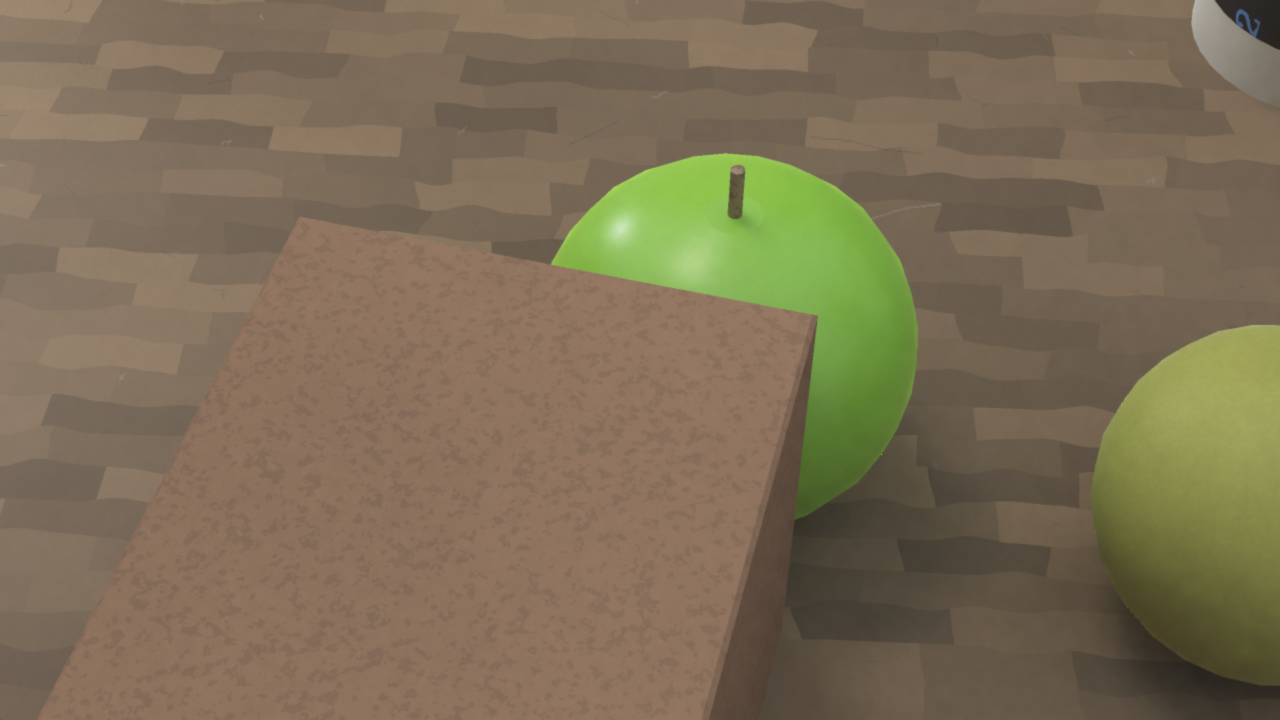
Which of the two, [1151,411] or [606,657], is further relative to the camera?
[1151,411]

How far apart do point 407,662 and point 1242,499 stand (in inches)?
5.57

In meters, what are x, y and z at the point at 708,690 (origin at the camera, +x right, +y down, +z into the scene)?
(0.009, 0.043, 0.281)

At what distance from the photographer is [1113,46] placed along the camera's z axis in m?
0.502

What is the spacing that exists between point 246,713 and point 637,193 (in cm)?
13.5

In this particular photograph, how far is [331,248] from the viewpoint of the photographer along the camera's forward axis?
335 millimetres

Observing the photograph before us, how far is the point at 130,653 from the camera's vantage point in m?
0.283

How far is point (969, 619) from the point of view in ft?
1.278

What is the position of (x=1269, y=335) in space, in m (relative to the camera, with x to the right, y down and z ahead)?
(0.106, -0.004, 0.365)

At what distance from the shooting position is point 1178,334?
0.439 m

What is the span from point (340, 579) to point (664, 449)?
0.050 meters

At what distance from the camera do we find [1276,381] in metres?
0.353

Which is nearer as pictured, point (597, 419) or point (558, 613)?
point (558, 613)

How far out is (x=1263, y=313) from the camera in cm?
44.4

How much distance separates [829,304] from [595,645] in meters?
0.098

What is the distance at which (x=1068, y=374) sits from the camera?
0.431 m

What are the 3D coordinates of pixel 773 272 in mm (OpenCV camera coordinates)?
(22, -15, 361)

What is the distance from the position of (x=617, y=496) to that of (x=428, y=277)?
0.052m

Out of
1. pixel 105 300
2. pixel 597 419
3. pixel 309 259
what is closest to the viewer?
pixel 597 419

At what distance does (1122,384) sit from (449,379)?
0.167 m

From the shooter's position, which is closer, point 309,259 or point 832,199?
point 309,259

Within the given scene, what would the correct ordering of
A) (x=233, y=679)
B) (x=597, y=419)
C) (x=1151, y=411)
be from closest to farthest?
(x=233, y=679) < (x=597, y=419) < (x=1151, y=411)

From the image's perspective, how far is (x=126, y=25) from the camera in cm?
50.0
